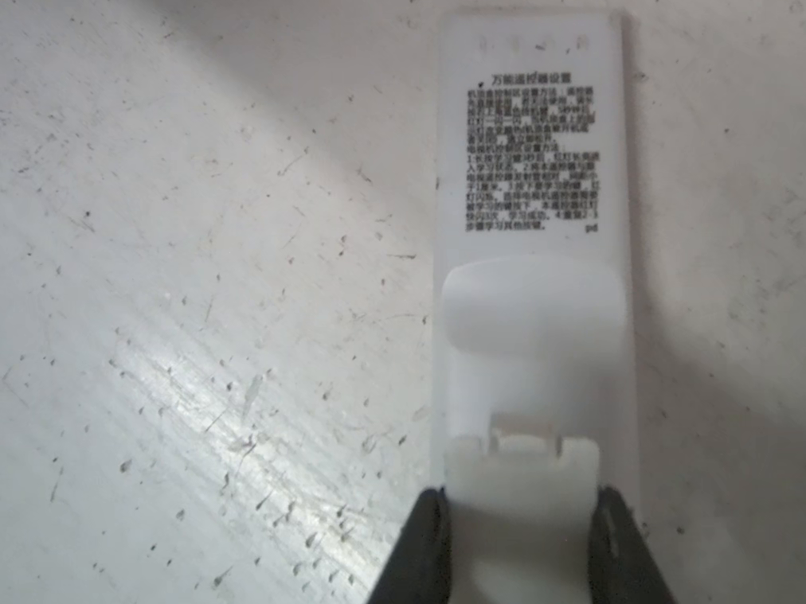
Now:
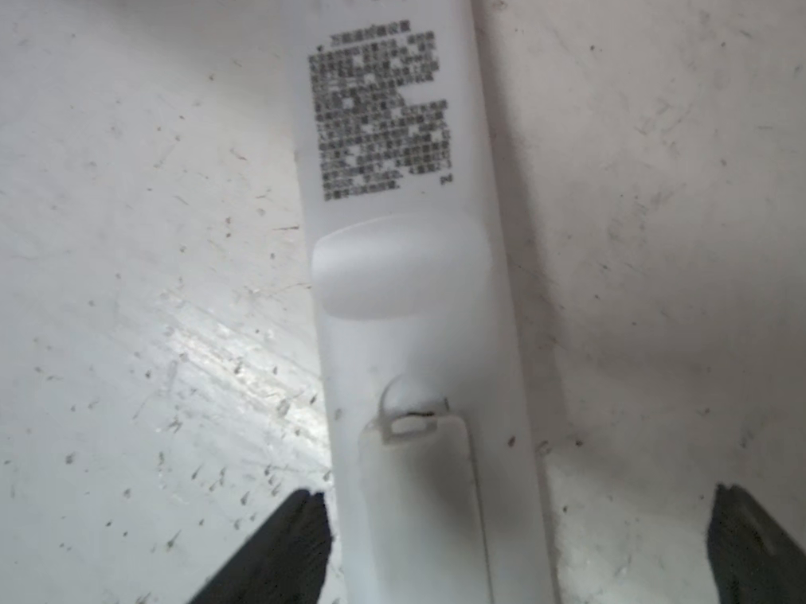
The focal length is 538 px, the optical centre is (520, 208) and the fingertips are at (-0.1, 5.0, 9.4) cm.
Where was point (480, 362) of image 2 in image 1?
[599, 418]
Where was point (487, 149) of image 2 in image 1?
[627, 206]
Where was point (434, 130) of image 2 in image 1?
[584, 178]
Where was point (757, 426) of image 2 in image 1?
out of view
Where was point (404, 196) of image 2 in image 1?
[548, 238]
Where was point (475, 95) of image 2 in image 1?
[622, 153]
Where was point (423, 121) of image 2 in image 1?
[574, 168]
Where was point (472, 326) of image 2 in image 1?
[595, 381]
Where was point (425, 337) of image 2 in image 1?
[546, 384]
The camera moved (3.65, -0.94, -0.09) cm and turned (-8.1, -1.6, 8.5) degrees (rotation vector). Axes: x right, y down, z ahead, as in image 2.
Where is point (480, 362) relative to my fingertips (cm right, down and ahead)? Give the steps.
Match in image 1: (599, 418)
Lens distortion: small
Corrected for the turn = (599, 418) rotated by (8.1, 1.6, -8.5) degrees = (634, 321)
Disparity in x = 634 − 480 = 154 px
Pixels from centre = 634 − 520 = 114 px
Depth = (focal length × move right − pixels from centre × move ahead) / disparity = (538 × 3.65 − 114 × (-0.09)) / 154 = (1963.7 − (-10.26)) / 154 = 1973.96 / 154 = 12.8 cm
Right of the camera ≈ -0.9 cm
Down from the camera ≈ 3.4 cm
From the fingertips = (right, down, depth) − fingertips = (-0.9, 3.4, 12.8) − (-0.1, 5.0, 9.4) = (-0.8, -1.6, 3.4) cm
Between the fingers? no
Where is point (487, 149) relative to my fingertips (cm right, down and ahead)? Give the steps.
Match in image 1: (627, 206)
Lens distortion: small
Corrected for the turn = (627, 206) rotated by (8.1, 1.6, -8.5) degrees = (637, 112)
Disparity in x = 637 − 487 = 150 px
Pixels from centre = 637 − 520 = 117 px
Depth = (focal length × move right − pixels from centre × move ahead) / disparity = (538 × 3.65 − 117 × (-0.09)) / 150 = (1963.7 − (-10.53)) / 150 = 1974.23 / 150 = 13.2 cm
Right of the camera = (x − centre x) × depth / focal length = (487 − 520) × 13.2 / 538 = -0.8 cm
Down from the camera = (y − centre y) × depth / focal length = (149 − 208) × 13.2 / 538 = -1.4 cm
From the fingertips = (right, down, depth) − fingertips = (-0.8, -1.4, 13.2) − (-0.1, 5.0, 9.4) = (-0.7, -6.4, 3.8) cm
Between the fingers? no
